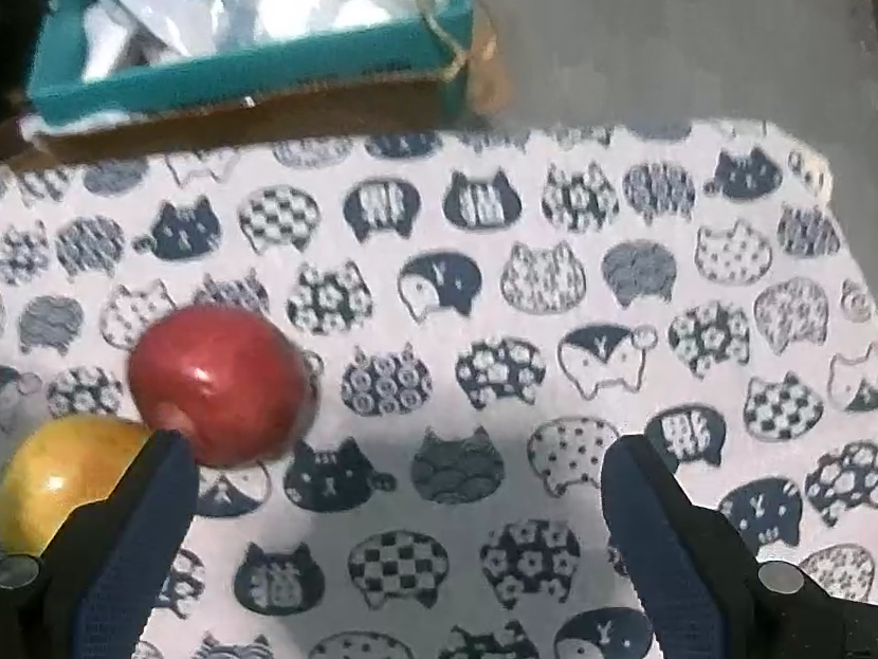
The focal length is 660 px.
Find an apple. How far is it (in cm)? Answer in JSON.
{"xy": [221, 381], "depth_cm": 23.8}
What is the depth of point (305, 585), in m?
0.251
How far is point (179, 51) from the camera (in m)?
0.482
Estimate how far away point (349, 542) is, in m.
0.262
